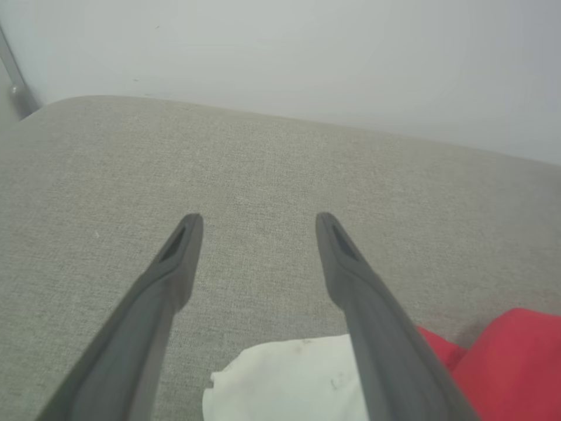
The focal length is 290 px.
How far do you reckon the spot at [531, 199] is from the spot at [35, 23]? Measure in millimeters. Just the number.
877

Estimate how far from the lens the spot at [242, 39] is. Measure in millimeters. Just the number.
505

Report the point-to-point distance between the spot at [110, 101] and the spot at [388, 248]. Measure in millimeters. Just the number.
416

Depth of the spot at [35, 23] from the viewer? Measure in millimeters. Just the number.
506

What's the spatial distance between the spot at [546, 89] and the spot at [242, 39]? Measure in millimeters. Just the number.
578

